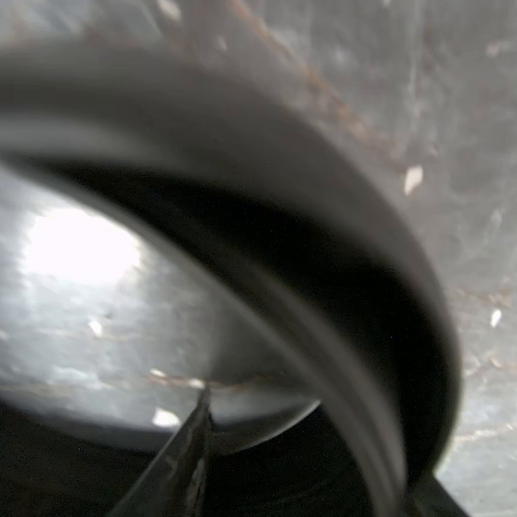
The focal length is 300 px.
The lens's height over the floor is 66 millimetres.
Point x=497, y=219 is 0 millimetres above the floor.
